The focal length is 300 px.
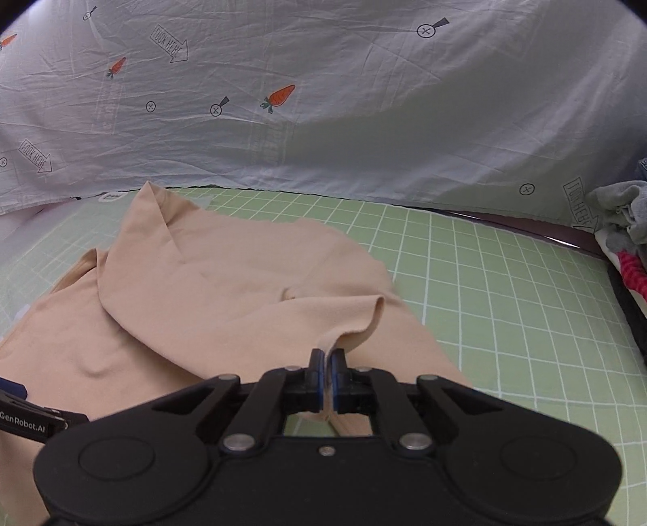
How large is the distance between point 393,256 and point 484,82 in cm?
29.5

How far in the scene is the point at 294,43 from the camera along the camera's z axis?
14.95 inches

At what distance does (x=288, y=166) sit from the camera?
1.721ft

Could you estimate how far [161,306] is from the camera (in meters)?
0.249

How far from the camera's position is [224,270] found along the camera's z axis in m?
0.325

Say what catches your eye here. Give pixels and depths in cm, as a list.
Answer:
- mat (506, 304): 30.1 cm
- pale printed sheet (324, 121): 44.9 cm

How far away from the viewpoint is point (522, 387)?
21.4 cm

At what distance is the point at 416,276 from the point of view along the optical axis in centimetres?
33.6

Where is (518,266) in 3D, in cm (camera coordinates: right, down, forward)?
(26.1, -2.0, 36.1)

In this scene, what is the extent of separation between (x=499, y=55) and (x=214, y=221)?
1.605ft

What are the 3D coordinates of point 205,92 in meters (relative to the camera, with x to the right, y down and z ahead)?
(-0.244, -0.368, 0.470)

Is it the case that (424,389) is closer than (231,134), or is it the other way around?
(424,389)

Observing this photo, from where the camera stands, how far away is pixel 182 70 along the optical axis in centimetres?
44.7

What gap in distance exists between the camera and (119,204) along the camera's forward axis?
0.509 meters

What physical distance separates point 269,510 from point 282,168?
0.557m

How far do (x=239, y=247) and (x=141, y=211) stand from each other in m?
0.160

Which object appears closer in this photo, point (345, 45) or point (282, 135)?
point (345, 45)

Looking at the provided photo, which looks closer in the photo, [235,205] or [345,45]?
[345,45]
